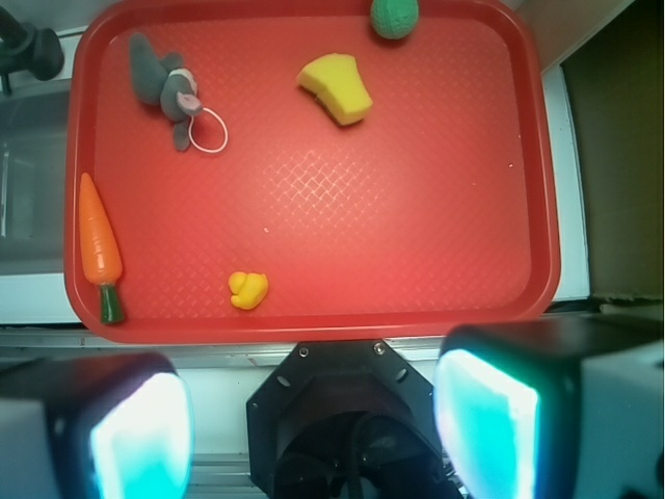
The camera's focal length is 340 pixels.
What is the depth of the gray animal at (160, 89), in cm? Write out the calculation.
Real size: about 4.4 cm
Endpoints: (145, 102), (188, 69)
Size in the image = sqrt((188 - 145)^2 + (102 - 69)^2) = 54 px
Depth = focal length * real size / size in the image = 340 * 4.4 / 54 = 27.7 cm
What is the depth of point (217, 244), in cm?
28.6
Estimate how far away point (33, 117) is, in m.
0.299
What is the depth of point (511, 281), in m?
0.290
